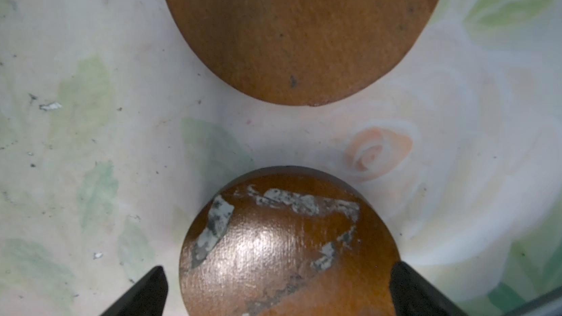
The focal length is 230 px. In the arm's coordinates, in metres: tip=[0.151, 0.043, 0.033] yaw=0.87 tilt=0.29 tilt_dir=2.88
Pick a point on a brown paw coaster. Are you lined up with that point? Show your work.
Brown paw coaster: pixel (289, 256)
Spot straight below the gripper: (277, 249)
Error right in the picture ≈ 0.006 m
Error up in the picture ≈ -0.003 m
Picture right, in the arm's axes = (cos(yaw), sin(yaw)) = (cos(0.87), sin(0.87)) = (0.645, 0.764)
Picture up, in the arm's axes = (-sin(yaw), cos(yaw)) = (-0.764, 0.645)
Move = error right × picture right + error up × picture up = 0.006 × (0.645, 0.764) + (-0.003) × (-0.764, 0.645) = (0.006, 0.003) m
Goal = tip + move = (0.151, 0.043) + (0.006, 0.003) = (0.157, 0.046) m
Length of the move = √(0.006² + 0.003²) = 0.007 m
Lined up (within 0.02 m)? 0.007 < 0.02, so yes
